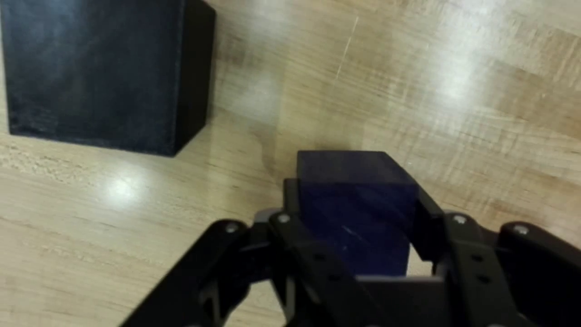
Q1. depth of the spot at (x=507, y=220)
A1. 9.1 in

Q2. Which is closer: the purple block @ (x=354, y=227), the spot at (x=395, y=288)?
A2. The spot at (x=395, y=288)

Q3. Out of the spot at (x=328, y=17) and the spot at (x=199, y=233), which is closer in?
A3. The spot at (x=328, y=17)

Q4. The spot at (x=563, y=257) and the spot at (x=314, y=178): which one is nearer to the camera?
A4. The spot at (x=563, y=257)

